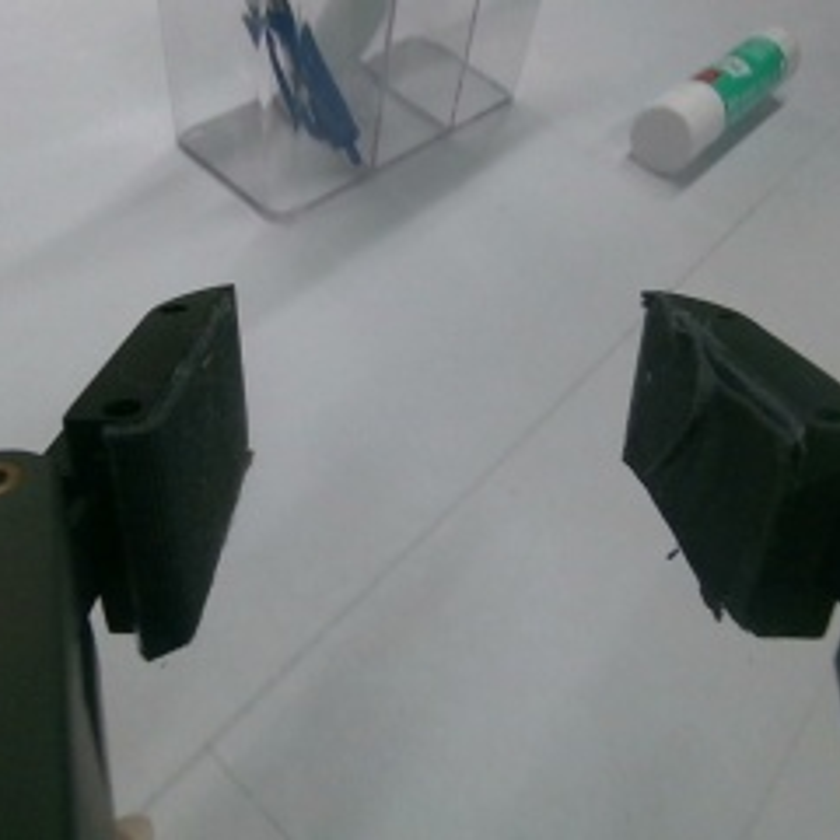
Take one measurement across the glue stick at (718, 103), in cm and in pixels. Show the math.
Physical span ≈ 2.1 cm
Opposite edges: (697, 78), (733, 121)
Apparent span = √((733 − 697)² + (121 − 78)²) = 56 px
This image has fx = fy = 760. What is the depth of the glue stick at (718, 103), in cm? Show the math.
Distance = focal length × physical span / apparent span = 760 × 2.1 / 56 = 28.5 cm
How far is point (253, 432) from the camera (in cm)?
19.9
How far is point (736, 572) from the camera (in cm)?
8.8
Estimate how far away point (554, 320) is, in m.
0.23
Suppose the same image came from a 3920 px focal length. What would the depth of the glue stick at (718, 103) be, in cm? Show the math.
Distance = focal length × physical span / apparent span = 3920 × 2.1 / 56 = 147.0 cm
